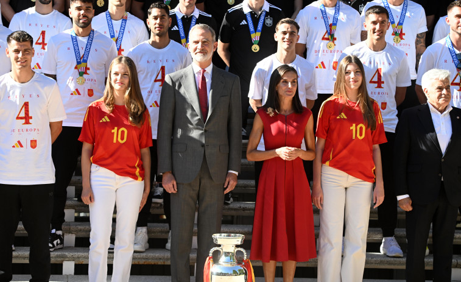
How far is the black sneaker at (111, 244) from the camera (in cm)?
989.8
